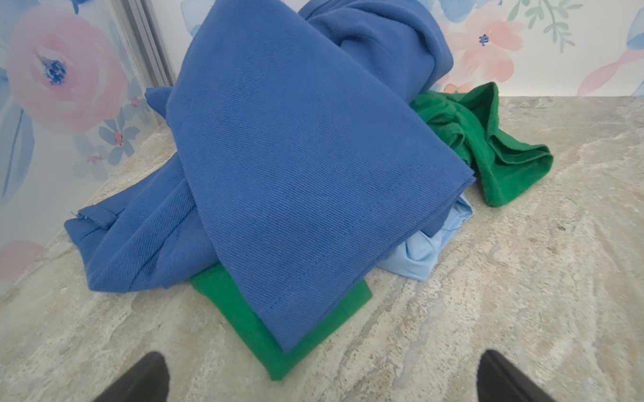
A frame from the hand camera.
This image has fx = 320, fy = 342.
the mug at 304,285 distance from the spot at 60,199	Not visible.
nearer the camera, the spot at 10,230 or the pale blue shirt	The pale blue shirt.
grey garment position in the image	No grey garment visible.
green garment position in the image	503,161
